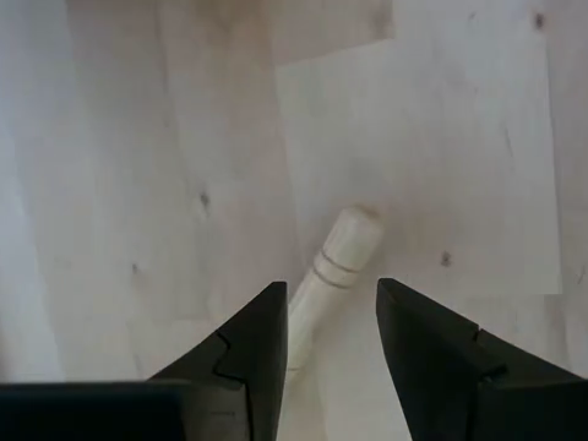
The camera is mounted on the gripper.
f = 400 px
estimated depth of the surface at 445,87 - 14 cm
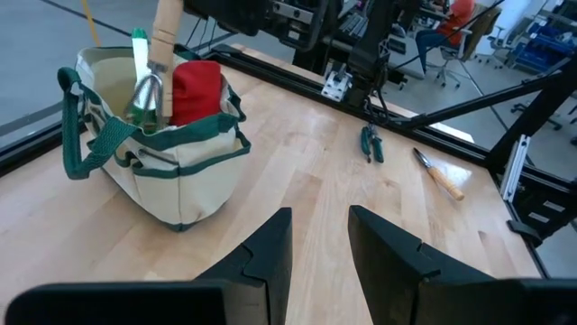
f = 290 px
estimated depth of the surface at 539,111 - 60 cm
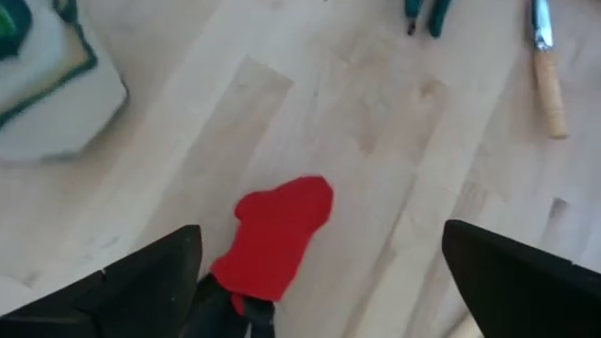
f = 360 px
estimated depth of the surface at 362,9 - 35 cm
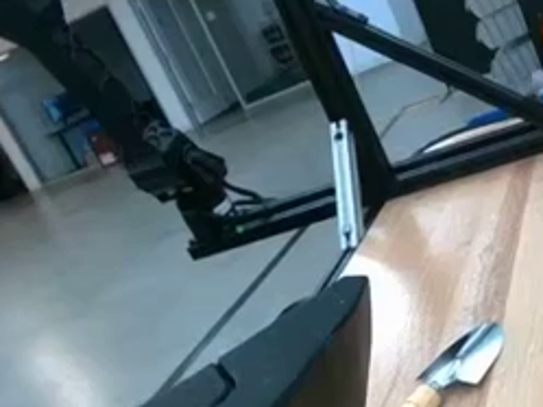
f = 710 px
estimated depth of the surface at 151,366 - 282 cm
